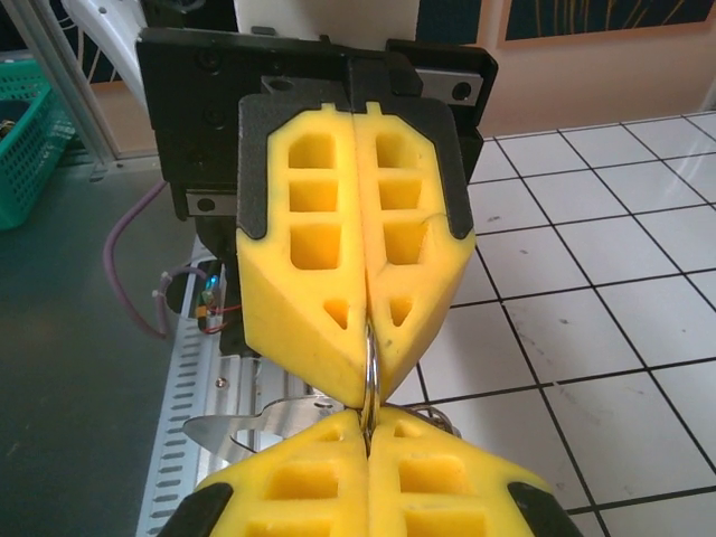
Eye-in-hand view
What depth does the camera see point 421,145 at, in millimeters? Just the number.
104
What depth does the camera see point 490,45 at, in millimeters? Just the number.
645
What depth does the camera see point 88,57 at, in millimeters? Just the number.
591
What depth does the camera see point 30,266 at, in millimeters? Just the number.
529
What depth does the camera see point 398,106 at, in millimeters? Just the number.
108
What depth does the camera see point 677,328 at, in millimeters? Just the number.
418
